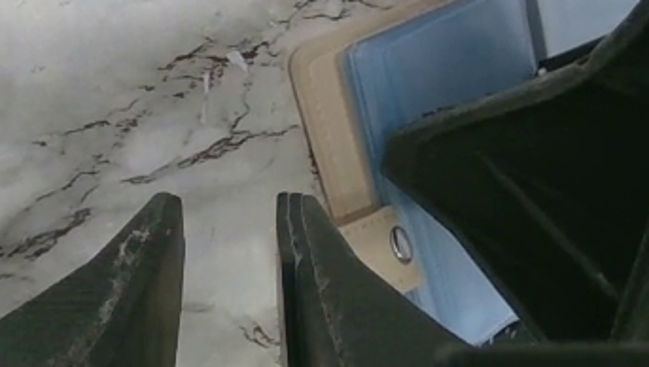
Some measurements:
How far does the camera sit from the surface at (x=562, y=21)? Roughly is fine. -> 26 cm
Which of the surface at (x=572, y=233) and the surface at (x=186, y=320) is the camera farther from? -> the surface at (x=186, y=320)
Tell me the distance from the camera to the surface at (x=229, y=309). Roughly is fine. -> 21 cm
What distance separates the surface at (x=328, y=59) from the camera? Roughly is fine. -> 21 cm
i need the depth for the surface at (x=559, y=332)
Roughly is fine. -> 18 cm
